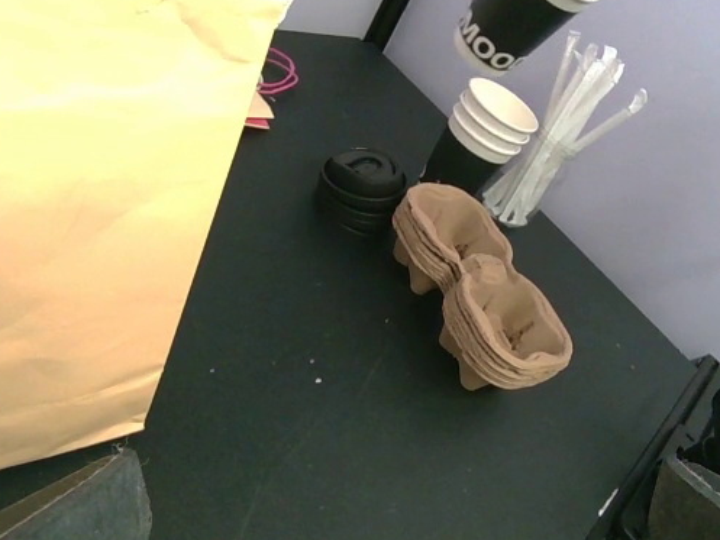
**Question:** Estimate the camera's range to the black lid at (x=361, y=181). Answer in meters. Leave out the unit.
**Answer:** 0.540

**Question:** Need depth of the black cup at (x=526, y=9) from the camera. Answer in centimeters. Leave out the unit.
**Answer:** 45.2

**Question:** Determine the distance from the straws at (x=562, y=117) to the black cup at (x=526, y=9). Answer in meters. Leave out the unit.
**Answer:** 0.221

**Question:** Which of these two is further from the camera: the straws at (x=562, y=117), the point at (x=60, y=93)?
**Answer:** straws at (x=562, y=117)

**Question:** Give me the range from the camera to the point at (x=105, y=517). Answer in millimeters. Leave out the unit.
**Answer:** 84

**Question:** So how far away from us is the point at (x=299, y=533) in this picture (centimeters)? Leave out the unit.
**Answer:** 34.7

